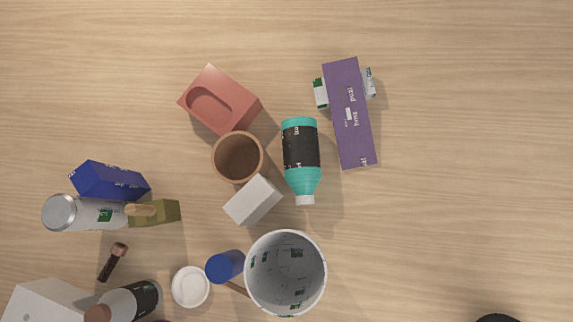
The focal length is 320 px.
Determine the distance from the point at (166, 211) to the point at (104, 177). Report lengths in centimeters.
10

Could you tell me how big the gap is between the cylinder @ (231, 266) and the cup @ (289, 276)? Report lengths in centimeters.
4

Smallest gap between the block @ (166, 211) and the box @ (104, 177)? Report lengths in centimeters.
2

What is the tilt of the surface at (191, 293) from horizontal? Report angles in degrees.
0

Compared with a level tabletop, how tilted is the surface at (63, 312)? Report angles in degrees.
1

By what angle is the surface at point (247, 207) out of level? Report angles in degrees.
0

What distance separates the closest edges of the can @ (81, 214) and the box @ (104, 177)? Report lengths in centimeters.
1

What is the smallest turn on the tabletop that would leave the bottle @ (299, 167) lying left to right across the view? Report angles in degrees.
86

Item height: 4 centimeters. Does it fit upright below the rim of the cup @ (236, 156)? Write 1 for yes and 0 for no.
1

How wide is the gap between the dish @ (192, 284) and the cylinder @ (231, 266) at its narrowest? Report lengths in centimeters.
3

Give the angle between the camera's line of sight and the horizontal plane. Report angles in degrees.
77

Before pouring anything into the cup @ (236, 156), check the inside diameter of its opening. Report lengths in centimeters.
7

